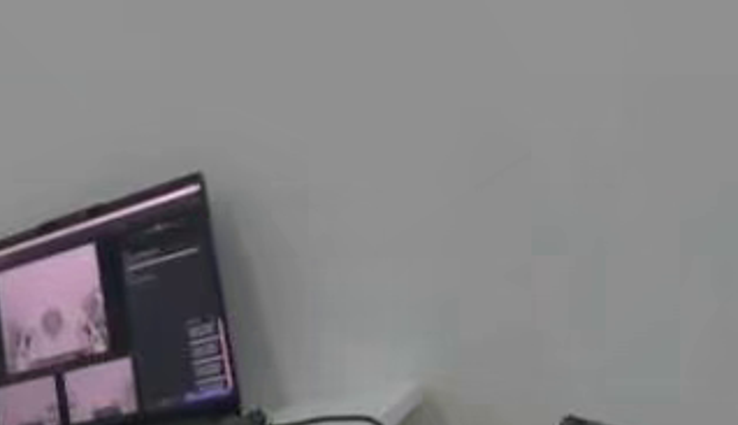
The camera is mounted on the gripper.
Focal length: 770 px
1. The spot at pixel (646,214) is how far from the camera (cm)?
66.0
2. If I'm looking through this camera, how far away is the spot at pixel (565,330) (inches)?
27.2
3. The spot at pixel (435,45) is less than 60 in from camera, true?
yes
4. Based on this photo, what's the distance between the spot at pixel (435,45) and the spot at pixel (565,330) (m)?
0.294
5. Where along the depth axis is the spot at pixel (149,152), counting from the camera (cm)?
87.5
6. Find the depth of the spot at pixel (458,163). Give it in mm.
728
